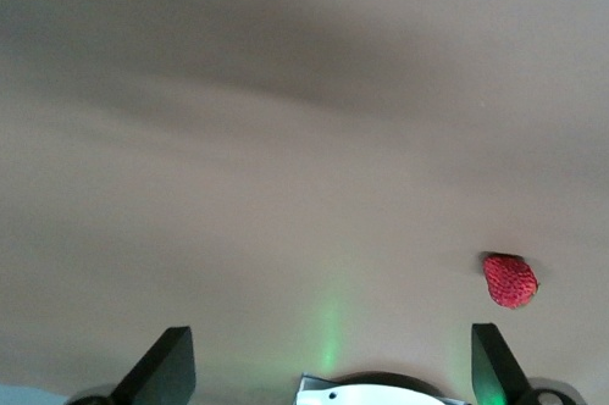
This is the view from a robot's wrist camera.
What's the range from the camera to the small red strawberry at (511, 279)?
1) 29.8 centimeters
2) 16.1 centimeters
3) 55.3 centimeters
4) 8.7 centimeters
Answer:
1) 29.8 centimeters
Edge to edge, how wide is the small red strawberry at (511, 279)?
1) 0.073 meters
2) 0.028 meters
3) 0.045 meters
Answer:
2) 0.028 meters
